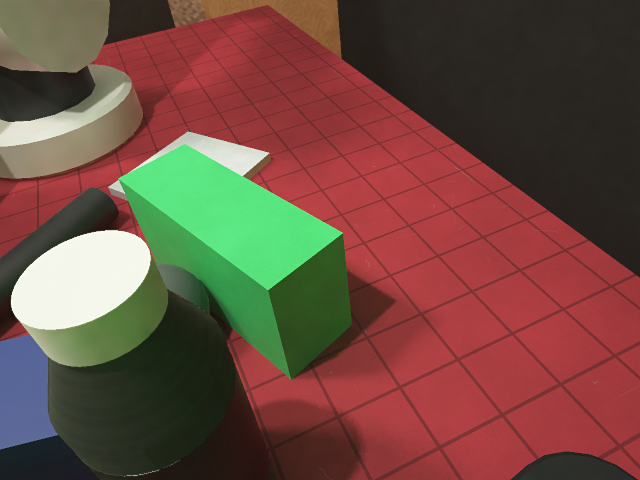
Q: farther from camera: the spot at pixel column 397, row 456 than the spot at pixel column 242, row 156?
A: nope
Q: How far are the bottle at column 136, row 367 and the block at column 246, row 254 from each other?
A: Around 0.088 metres, point to point.
Q: Please estimate how far the spot at pixel column 242, row 156 lies from the spot at pixel column 397, row 456.
A: Just about 0.231 metres.
Q: what is distance of the bottle at column 136, row 367 to the camera
A: The depth is 0.112 metres.
Q: Which is at a greater distance from the camera, the spot at pixel column 122, row 220 or the block at column 246, row 254?
A: the spot at pixel column 122, row 220
Q: Of the spot at pixel column 203, row 196 and the spot at pixel column 325, row 114, which sits deeper in the scene?
A: It's the spot at pixel column 325, row 114.
Q: hey which is further back, the spot at pixel column 185, row 69 or the spot at pixel column 92, row 125
A: The spot at pixel column 185, row 69.
